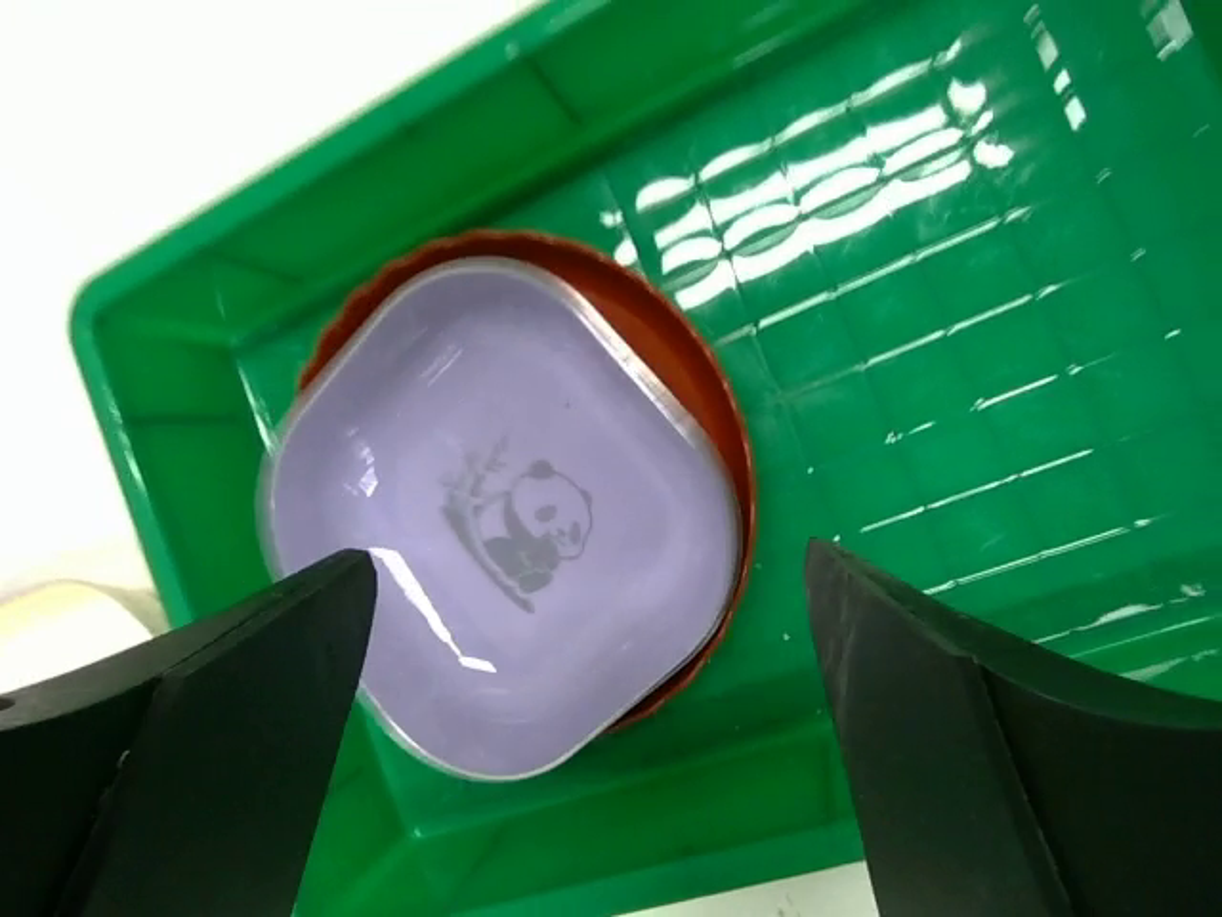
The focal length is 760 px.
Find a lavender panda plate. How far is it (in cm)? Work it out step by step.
Pixel: (541, 505)
Edge pixels: (344, 349), (645, 694)
Size in the image = √((645 − 344)² + (694 − 349)²) = 458 px
Actual size ≈ 14.2 cm
Depth = focal length × actual size ÷ size in the image = 760 × 14.2 ÷ 458 = 23.6 cm
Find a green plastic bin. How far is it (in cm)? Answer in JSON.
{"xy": [930, 214], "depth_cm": 23.5}
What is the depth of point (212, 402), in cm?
29.2
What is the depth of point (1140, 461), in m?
0.223
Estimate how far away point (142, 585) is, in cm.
33.2
